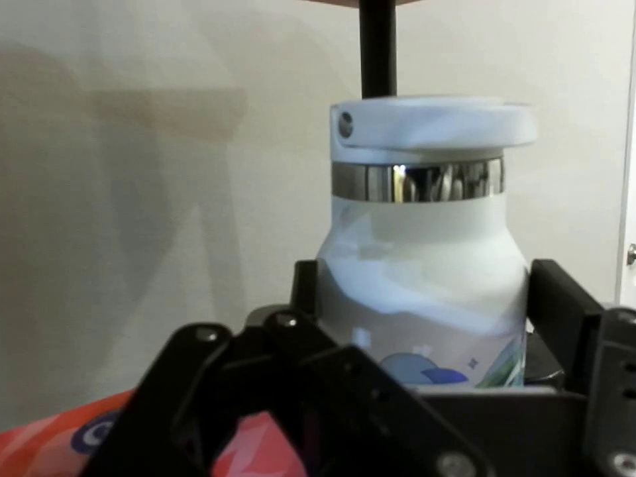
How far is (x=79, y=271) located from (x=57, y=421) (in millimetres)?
283

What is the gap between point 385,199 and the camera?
13.9cm

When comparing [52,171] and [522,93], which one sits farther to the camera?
[522,93]

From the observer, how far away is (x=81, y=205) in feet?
1.302

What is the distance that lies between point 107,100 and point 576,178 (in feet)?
3.408

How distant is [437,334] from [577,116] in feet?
3.626

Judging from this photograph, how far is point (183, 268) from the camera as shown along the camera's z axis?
1.518 ft

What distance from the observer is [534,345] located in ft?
0.767

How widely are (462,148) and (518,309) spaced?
0.180ft

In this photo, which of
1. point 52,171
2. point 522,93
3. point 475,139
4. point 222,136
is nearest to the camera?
point 475,139

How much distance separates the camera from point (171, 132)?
17.32 inches

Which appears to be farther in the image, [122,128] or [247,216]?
[247,216]

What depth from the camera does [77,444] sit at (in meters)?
0.135

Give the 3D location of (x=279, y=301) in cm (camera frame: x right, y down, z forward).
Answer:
(-4.3, 7.0, 54.5)

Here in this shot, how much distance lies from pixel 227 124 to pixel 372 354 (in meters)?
0.378

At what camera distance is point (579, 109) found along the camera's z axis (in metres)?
1.054

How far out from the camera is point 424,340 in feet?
0.454

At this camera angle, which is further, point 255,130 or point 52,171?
point 255,130

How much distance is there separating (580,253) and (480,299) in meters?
1.202

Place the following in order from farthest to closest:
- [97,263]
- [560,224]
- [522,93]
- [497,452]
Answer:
[560,224]
[522,93]
[97,263]
[497,452]

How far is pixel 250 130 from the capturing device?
49.3 centimetres

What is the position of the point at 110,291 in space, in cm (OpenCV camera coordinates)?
(-17.6, 4.5, 42.0)

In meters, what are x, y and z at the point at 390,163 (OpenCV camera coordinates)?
(0.020, -0.021, 0.136)
